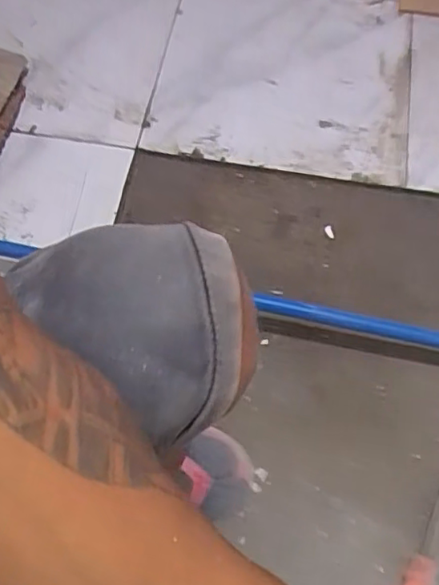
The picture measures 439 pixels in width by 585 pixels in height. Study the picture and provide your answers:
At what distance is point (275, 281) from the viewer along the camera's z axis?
793mm

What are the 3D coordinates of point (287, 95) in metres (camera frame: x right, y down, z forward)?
(0.105, -0.304, 0.880)

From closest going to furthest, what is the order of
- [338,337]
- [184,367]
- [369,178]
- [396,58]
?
[184,367] < [338,337] < [369,178] < [396,58]

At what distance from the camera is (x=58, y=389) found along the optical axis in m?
0.201

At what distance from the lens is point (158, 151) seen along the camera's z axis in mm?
848

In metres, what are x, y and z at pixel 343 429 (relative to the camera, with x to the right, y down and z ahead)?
(0.149, 0.164, 0.689)

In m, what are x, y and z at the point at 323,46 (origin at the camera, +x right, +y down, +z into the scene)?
(0.176, -0.417, 0.960)

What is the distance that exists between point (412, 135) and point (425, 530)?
1.818 feet

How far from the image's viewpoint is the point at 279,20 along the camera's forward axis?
98.7cm

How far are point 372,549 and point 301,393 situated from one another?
0.186 m

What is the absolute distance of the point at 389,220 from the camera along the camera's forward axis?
2.649 ft

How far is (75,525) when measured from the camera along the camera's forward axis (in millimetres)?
187

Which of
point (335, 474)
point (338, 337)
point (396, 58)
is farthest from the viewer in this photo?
point (396, 58)

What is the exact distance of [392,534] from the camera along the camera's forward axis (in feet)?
2.082

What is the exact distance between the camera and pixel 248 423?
0.698 metres

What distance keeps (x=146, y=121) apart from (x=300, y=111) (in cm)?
23.4

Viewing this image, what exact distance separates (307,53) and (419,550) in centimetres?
74.8

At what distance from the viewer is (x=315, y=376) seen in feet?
2.362

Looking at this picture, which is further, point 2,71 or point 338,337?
point 2,71

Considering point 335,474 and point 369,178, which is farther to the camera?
point 369,178

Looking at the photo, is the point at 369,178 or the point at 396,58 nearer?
the point at 369,178

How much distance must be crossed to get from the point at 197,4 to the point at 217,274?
2.964ft

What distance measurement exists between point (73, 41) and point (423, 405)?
82.4cm
